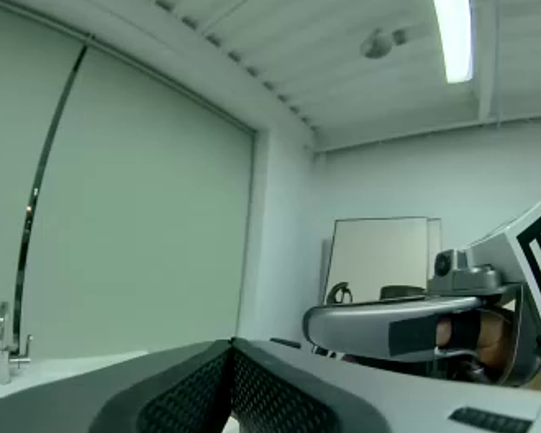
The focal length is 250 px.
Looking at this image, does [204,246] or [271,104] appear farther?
[271,104]

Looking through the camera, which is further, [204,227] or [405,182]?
[405,182]

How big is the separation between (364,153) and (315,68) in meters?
1.253

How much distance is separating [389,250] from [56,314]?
8.683 feet

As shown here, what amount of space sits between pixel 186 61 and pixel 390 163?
92.36 inches

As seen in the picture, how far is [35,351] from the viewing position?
3.036 feet

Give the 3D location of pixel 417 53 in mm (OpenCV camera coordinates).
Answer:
(1265, -1327, 1754)

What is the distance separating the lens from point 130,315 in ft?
4.756

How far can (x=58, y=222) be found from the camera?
112.0 cm

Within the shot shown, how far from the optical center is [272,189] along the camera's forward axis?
248.8 cm

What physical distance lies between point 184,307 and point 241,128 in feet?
5.970

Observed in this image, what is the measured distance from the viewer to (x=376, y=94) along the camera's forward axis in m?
2.359

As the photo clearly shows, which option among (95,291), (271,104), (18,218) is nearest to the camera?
(18,218)

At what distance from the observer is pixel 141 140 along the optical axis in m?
1.596

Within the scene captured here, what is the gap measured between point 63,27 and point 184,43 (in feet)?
2.945

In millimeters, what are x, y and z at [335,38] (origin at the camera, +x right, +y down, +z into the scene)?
(562, -1402, 1742)

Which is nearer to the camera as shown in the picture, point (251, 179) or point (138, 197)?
point (138, 197)

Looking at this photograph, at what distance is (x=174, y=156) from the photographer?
71.83 inches

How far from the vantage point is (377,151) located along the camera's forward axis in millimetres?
2854

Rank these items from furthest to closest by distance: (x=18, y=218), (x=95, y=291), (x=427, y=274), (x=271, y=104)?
(x=271, y=104) → (x=427, y=274) → (x=95, y=291) → (x=18, y=218)

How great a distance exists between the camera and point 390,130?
8.811ft

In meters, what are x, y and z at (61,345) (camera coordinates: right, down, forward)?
(-1.220, 0.797, 1.058)

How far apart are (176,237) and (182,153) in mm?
688
